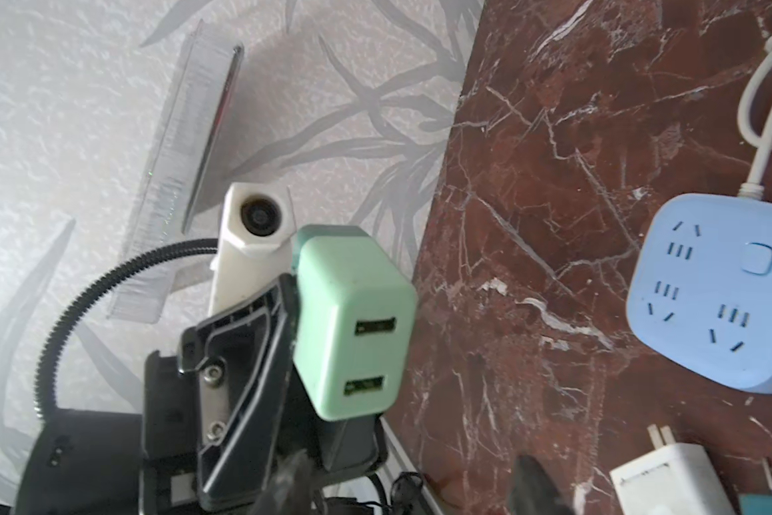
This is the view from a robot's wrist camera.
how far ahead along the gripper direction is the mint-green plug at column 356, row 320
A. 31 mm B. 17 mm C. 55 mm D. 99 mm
A.
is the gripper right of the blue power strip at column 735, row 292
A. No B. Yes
A.
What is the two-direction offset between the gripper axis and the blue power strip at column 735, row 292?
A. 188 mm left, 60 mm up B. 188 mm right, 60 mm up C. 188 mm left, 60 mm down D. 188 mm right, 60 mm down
D.
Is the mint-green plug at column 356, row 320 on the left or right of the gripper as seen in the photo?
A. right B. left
B.
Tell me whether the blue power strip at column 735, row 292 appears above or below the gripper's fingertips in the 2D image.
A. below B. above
B.
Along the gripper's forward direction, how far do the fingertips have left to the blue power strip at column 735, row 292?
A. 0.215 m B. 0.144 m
B.
